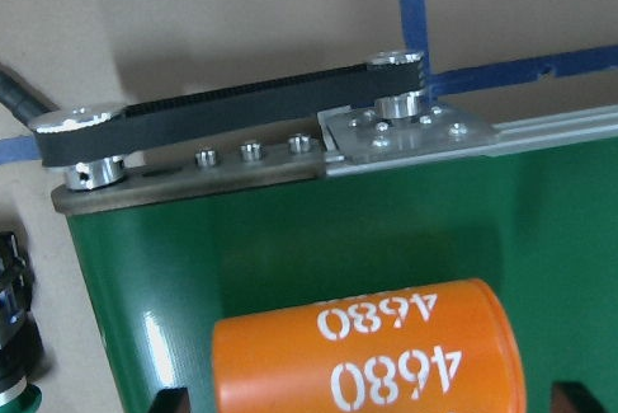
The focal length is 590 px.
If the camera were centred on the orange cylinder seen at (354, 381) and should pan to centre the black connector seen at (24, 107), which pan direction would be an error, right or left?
right
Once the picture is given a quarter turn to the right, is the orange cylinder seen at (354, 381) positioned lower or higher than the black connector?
lower
